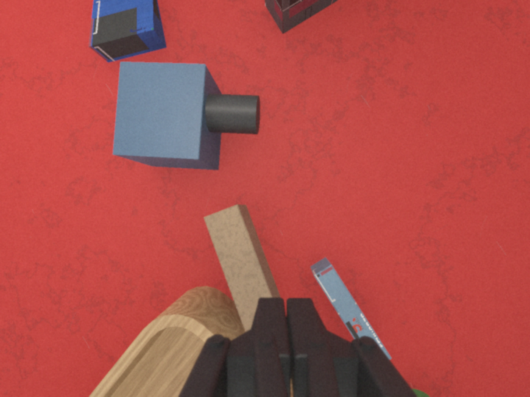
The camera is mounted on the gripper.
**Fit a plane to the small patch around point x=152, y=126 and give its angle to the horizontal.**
about 0°

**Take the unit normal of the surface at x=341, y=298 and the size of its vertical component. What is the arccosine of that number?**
about 0°

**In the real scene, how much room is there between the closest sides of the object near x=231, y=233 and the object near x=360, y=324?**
about 3.2 cm

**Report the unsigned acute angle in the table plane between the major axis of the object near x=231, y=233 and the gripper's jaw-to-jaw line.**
about 69°

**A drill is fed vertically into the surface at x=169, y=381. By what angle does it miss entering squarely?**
about 0°

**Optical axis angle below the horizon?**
about 85°

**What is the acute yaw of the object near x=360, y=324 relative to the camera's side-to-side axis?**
about 58°

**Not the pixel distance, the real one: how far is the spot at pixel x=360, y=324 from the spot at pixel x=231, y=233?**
about 11.1 cm

